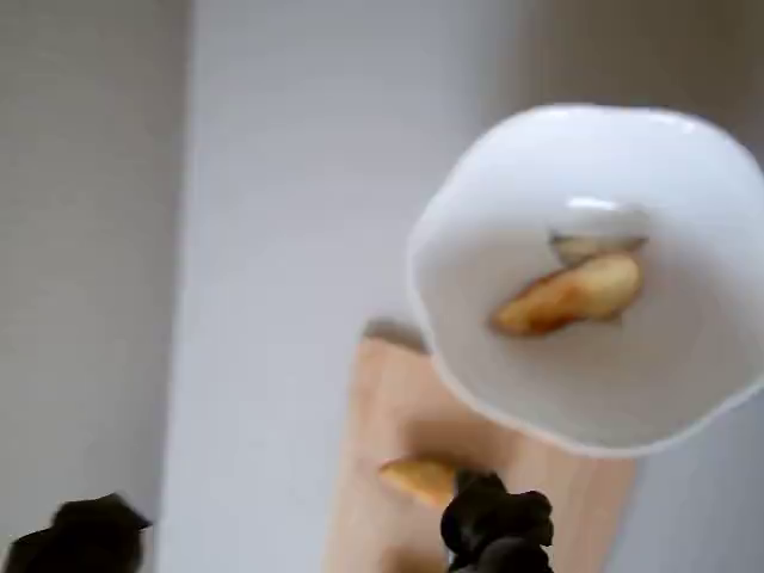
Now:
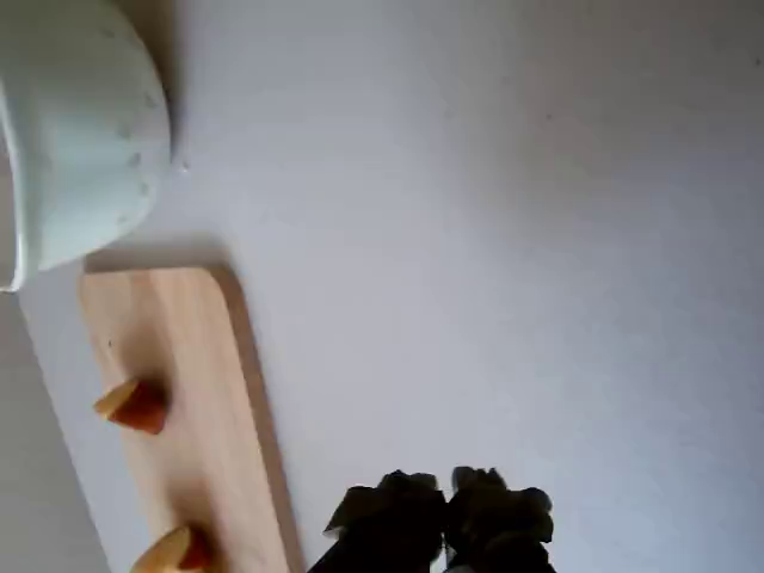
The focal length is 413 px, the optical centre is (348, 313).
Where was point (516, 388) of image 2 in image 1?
out of view
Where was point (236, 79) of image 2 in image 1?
out of view
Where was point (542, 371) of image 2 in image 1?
out of view
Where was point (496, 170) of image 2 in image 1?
out of view
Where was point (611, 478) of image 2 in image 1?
out of view
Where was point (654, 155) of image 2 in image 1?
out of view
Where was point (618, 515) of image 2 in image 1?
out of view
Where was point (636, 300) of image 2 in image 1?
out of view
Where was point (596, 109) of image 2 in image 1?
out of view
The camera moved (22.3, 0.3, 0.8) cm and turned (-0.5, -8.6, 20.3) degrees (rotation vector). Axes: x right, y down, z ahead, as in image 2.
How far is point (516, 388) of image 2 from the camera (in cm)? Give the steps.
Same point in image 1: out of view, so can't triangulate
Depth by eye ≈ 10.7 cm
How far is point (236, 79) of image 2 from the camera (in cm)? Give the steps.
Same point in image 1: out of view, so can't triangulate
Depth by eye ≈ 13.3 cm
